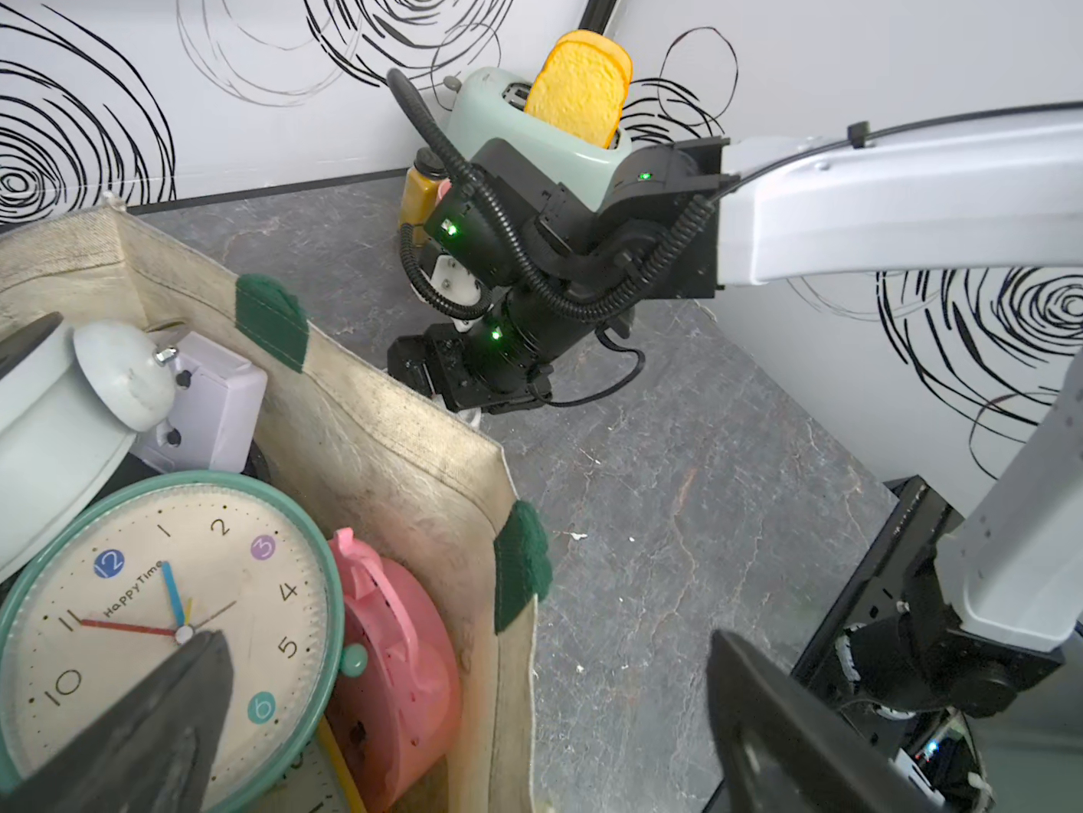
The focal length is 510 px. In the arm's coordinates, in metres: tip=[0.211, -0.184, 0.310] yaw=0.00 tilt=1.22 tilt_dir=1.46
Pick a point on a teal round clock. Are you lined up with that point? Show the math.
Teal round clock: pixel (194, 552)
Spot straight below the gripper: (352, 767)
Error right in the picture ≈ -0.081 m
Error up in the picture ≈ 0.064 m
Picture right, in the arm's axes = (cos(yaw), sin(yaw)) = (cos(0.00), sin(0.00)) = (1.000, 0.000)
Picture up, in the arm's axes = (-sin(yaw), cos(yaw)) = (0.000, 1.000)
Move = error right × picture right + error up × picture up = -0.081 × (1.000, 0.000) + 0.064 × (0.000, 1.000) = (-0.081, 0.064) m
Goal = tip + move = (0.211, -0.184) + (-0.081, 0.064) = (0.130, -0.120) m
Distance to move = √((-0.081)² + 0.064²) = 0.103 m
Lined up (within 0.02 m)? 0.103 ≥ 0.02, so no
